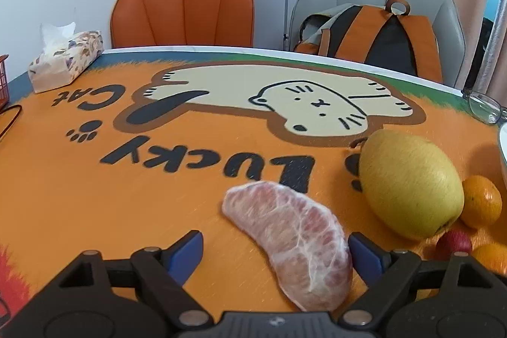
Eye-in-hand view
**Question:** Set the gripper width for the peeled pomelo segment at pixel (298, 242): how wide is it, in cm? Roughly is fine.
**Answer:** 4 cm

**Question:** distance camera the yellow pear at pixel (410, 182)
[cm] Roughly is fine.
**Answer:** 14 cm

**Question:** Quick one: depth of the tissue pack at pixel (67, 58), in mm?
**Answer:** 306 mm

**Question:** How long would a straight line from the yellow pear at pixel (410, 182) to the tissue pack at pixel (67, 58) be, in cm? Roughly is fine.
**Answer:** 45 cm

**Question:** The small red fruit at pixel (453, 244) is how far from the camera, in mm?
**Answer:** 141 mm

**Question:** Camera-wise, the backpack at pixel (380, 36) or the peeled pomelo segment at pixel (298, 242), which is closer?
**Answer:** The peeled pomelo segment

